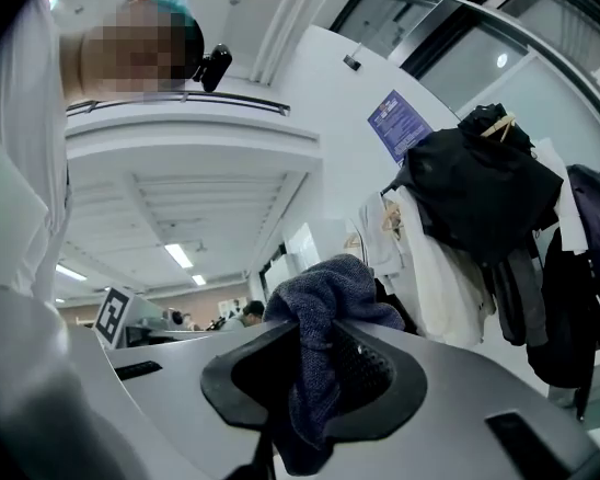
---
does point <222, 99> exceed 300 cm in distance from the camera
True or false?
False.

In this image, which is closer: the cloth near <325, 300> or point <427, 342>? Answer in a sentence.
Point <427, 342> is closer.

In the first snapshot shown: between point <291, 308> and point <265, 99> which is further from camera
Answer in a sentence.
Point <265, 99> is deeper.

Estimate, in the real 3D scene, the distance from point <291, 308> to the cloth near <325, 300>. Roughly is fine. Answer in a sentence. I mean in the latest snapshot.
I get 2 cm.

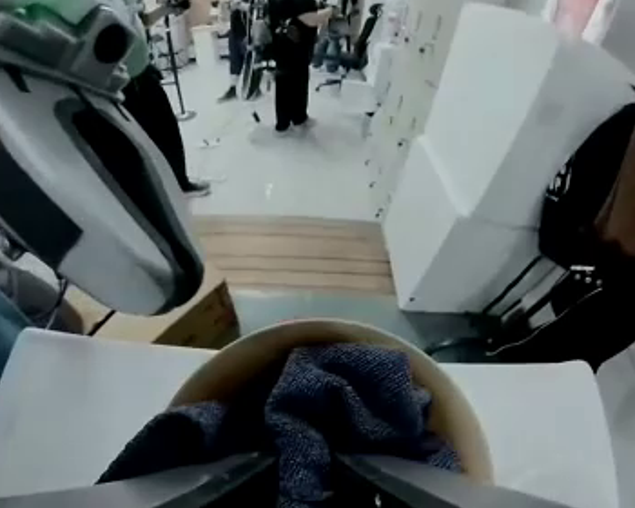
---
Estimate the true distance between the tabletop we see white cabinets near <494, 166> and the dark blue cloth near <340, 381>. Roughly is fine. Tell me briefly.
About 71 cm, straight-line.

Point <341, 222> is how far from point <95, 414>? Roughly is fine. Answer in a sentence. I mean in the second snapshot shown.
They're about 155 cm apart.

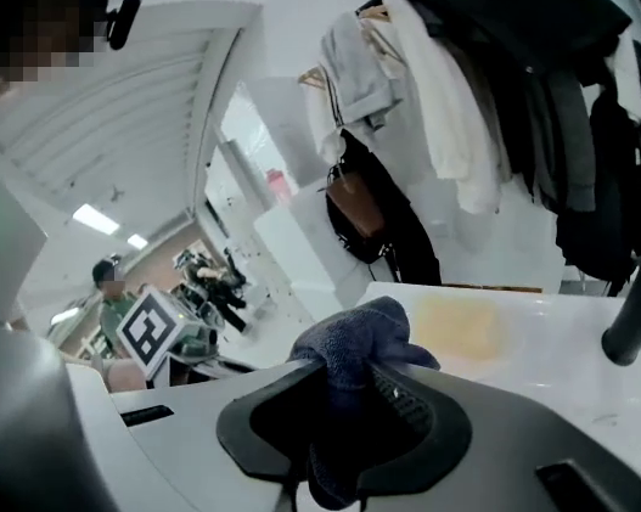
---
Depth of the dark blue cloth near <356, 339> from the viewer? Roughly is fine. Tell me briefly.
Around 9 cm.

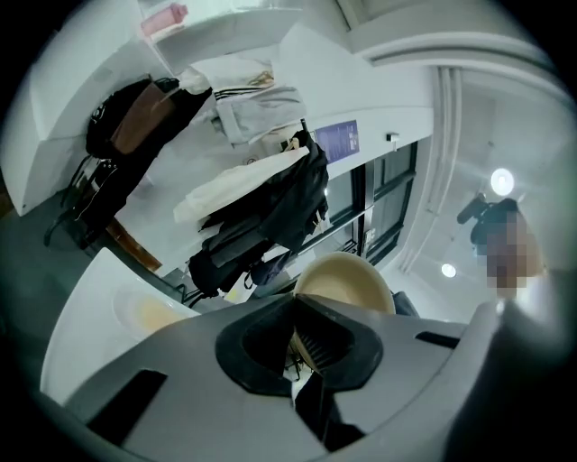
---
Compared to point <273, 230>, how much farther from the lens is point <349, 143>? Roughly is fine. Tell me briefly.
Roughly 38 cm farther from the camera.

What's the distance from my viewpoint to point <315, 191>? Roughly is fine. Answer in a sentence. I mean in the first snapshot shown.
It's 172 cm away.

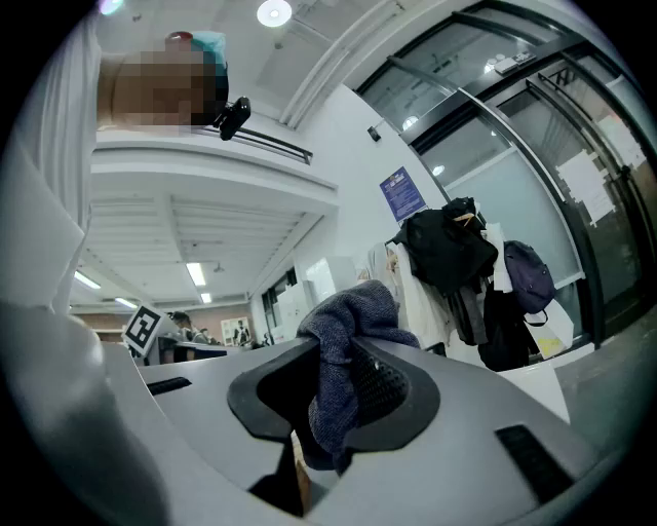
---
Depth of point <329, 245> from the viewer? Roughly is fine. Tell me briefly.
Roughly 204 cm from the viewpoint.

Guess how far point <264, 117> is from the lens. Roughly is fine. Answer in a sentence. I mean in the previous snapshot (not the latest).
The camera is 47 cm from point <264, 117>.

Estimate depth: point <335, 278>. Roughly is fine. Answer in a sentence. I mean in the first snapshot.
Point <335, 278> sits about 10 cm away.

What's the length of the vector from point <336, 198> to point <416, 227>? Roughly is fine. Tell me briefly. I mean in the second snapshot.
Around 92 cm, point to point.

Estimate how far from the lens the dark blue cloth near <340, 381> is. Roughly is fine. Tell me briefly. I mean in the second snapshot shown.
10 cm from the camera.

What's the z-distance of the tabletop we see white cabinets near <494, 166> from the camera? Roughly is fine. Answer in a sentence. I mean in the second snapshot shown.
It's about 61 cm away.

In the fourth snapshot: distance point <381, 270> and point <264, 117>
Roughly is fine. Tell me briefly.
About 465 cm apart.

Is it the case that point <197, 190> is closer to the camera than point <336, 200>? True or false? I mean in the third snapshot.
False.

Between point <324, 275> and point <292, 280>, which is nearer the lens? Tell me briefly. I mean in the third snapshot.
Point <324, 275>, it seems.

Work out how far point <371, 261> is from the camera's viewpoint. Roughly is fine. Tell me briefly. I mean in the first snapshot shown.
Estimated at 78 cm.

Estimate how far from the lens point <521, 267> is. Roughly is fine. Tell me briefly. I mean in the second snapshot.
Looks like 85 cm.

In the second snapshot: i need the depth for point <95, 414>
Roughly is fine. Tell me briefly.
About 15 cm from the camera.

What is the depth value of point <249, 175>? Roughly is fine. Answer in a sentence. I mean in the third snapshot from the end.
The depth is 114 cm.

